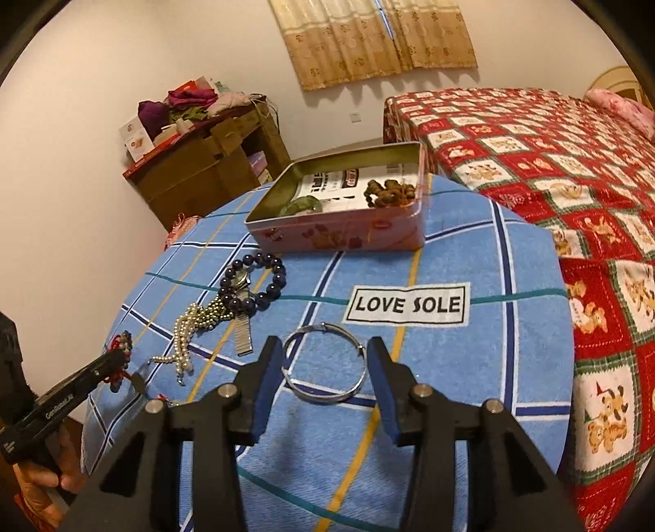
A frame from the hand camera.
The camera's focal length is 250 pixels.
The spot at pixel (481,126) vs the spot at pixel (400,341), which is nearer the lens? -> the spot at pixel (400,341)
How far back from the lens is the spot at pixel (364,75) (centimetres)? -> 145.3 centimeters
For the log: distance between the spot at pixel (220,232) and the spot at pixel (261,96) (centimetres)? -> 187.2 centimeters
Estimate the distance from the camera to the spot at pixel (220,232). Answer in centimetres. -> 38.4 centimeters
